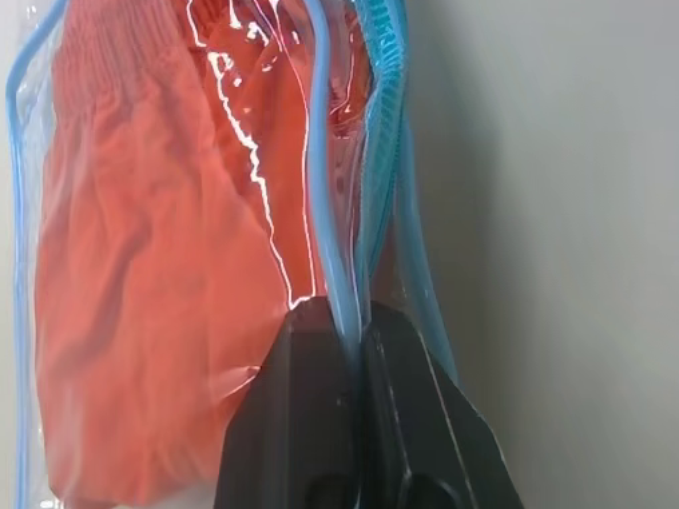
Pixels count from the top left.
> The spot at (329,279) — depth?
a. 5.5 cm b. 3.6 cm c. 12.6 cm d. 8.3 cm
d
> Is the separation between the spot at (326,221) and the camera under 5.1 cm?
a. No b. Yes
a
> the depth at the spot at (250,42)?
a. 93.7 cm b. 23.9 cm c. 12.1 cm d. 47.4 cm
c
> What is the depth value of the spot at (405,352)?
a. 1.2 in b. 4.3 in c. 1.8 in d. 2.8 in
d
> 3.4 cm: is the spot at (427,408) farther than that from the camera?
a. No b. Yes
b
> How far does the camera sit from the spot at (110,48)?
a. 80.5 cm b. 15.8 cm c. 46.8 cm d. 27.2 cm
b
